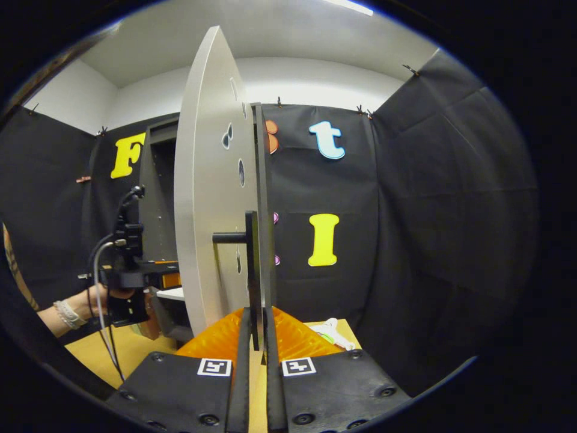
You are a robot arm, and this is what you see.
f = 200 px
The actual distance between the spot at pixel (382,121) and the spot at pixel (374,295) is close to 1.083 metres.
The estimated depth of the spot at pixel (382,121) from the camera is 0.913 metres.
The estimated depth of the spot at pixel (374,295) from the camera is 0.864 metres.
